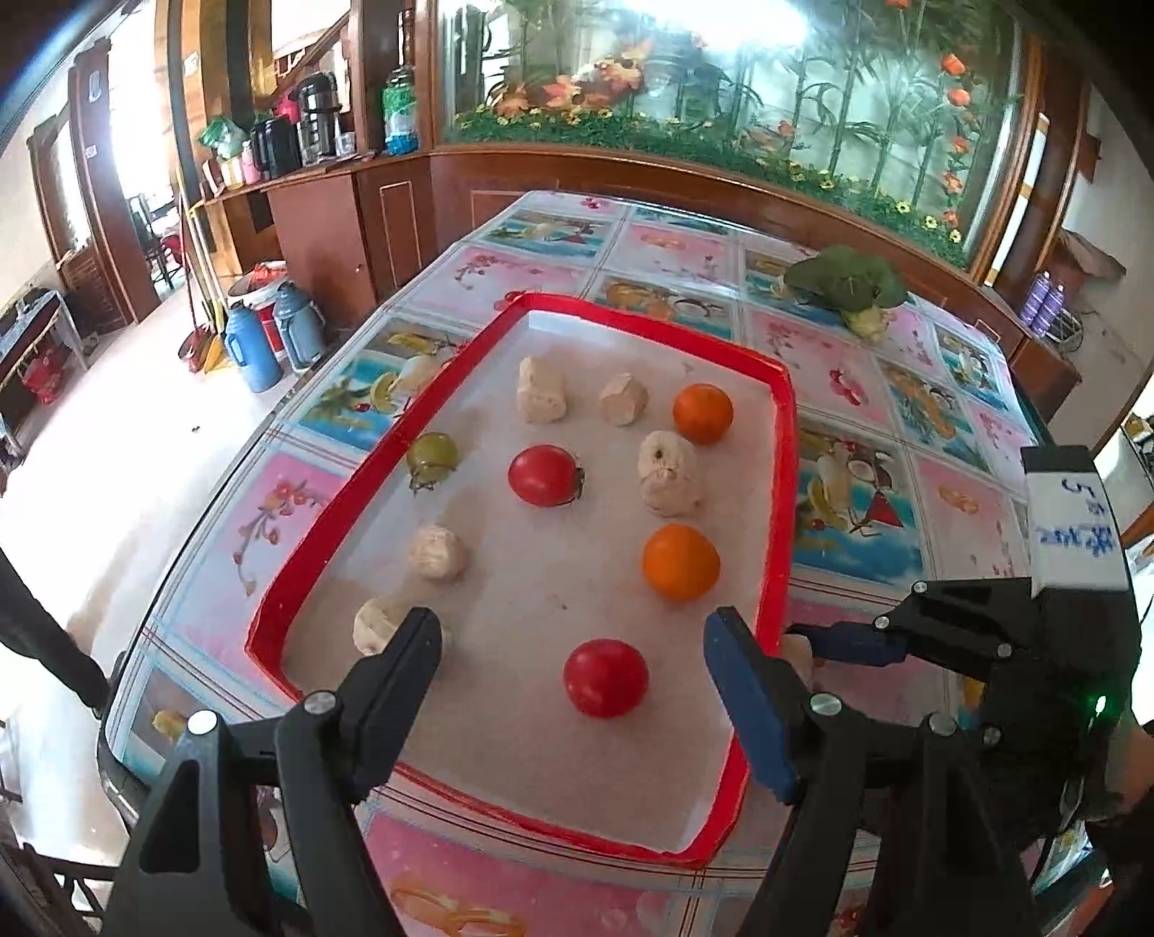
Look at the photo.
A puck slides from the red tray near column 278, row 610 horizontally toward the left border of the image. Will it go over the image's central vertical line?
no
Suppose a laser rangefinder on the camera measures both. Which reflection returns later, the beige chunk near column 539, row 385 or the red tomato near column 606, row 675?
the beige chunk
